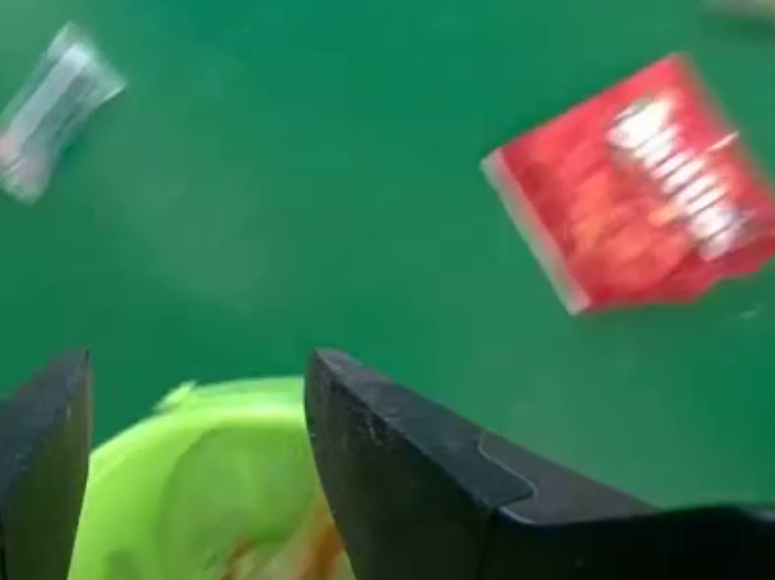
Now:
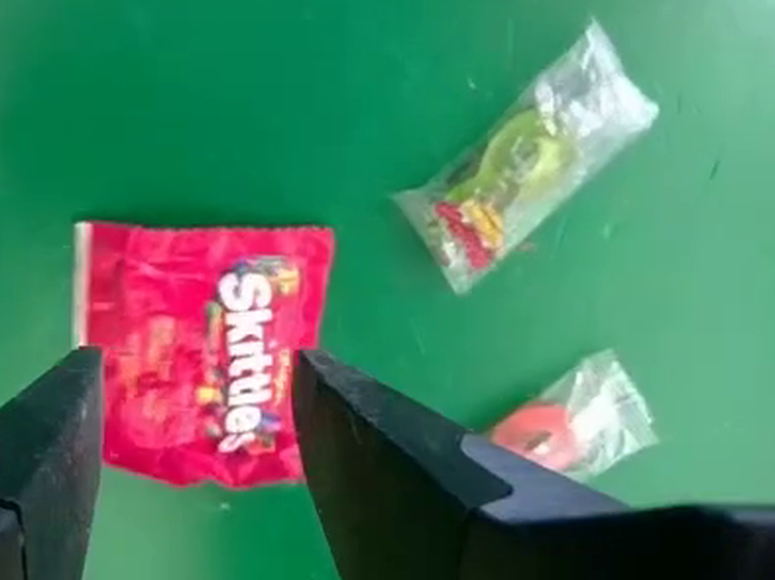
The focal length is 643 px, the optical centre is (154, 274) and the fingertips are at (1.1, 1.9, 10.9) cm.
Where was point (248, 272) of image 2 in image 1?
[626, 118]
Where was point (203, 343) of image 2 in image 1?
[627, 182]
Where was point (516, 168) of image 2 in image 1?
out of view
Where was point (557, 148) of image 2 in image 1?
out of view
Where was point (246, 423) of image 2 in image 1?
[715, 224]
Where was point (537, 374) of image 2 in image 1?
out of view
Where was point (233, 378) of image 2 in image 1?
[670, 195]
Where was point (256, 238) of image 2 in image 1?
[618, 93]
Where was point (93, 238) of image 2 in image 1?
[504, 161]
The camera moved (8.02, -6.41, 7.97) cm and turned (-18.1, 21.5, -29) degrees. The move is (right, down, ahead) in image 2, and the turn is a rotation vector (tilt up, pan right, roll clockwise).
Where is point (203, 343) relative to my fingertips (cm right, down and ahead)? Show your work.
Same point in image 1: (627, 182)
Lens distortion: small
Without the rotation = (627, 182) rotated by (18.1, -21.5, 29) degrees = (376, 164)
Parallax in y = 164 − 343 = -179 px
Pixels from centre = 164 − 274 = -110 px
Depth = (focal length × move down − pixels from centre × move ahead) / parallax = (643 × (-6.41) − (-110) × 7.97) / (-179) = (-4121.63 − (-876.7)) / (-179) = -3244.93 / (-179) = 18.1 cm
Right of the camera = (x − centre x) × depth / focal length = (203 − 154) × 18.1 / 643 = 1.4 cm
Down from the camera = (y − centre y) × depth / focal length = (343 − 274) × 18.1 / 643 = 1.9 cm
Offset = (right, down, depth) − fingertips = (1.4, 1.9, 18.1) − (1.1, 1.9, 10.9) = (0.3, 0.0, 7.2) cm
Between the fingers? no
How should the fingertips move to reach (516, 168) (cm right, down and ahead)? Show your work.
Same point in image 1: out of view, so can't triangulate
Depth by eye ≈ 18.6 cm
Right of the camera = (x − centre x) × depth / focal length = (516 − 154) × 18.6 / 643 = 10.5 cm
Down from the camera = (y − centre y) × depth / focal length = (168 − 274) × 18.6 / 643 = -3.1 cm
Offset = (right, down, depth) − fingertips = (10.5, -3.1, 18.6) − (1.1, 1.9, 10.9) = (9.4, -5.0, 7.7) cm
Between the fingers? no
